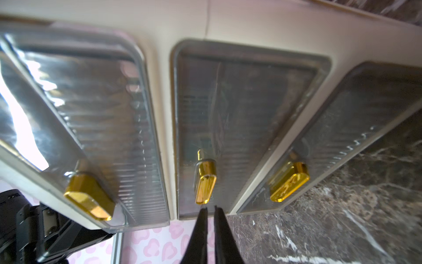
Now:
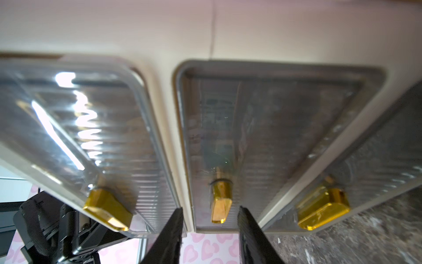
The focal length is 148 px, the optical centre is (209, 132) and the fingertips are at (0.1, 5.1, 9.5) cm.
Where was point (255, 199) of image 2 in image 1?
[235, 179]
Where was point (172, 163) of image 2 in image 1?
[162, 142]
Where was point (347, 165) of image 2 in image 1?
[306, 142]
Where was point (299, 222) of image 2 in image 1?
[271, 196]
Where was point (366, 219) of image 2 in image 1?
[321, 189]
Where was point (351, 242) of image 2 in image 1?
[310, 210]
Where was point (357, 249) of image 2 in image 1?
[315, 215]
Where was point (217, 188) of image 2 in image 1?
[202, 168]
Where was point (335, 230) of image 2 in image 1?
[299, 204]
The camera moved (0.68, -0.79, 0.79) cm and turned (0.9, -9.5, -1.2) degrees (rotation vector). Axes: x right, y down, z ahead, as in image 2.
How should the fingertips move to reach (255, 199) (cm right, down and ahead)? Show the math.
In image 1: (235, 179)
Lens distortion: small
Corrected for the turn = (235, 179) rotated by (-0.9, 9.5, 1.2) degrees = (260, 185)
Parallax in y = 185 − 199 = -14 px
Pixels from centre = 185 − 132 = 53 px
Depth = (focal length × move down − pixels from centre × move ahead) / parallax = (148 × (-0.79) − 53 × 0.79) / (-14) = (-116.92 − 41.87) / (-14) = -158.79 / (-14) = 11.3 cm
Right of the camera ≈ 3.6 cm
Down from the camera ≈ 4.8 cm
From the fingertips = (right, down, depth) − fingertips = (3.6, 4.8, 11.3) − (0.1, 5.1, 9.5) = (3.5, -0.3, 1.8) cm
Is that point where the fingertips would close? no
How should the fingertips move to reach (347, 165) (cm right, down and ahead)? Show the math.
In image 1: (306, 142)
Lens distortion: small, but non-square pixels can throw off triangulation
Estimated depth ≈ 8.0 cm
Right of the camera = (x − centre x) × depth / focal length = (347 − 209) × 8.0 / 148 = 7.5 cm
Down from the camera = (y − centre y) × depth / focal length = (165 − 132) × 8.0 / 148 = 1.8 cm
From the fingertips = (right, down, depth) − fingertips = (7.5, 1.8, 8.0) − (0.1, 5.1, 9.5) = (7.4, -3.3, -1.5) cm
Is that point where the fingertips would close? no
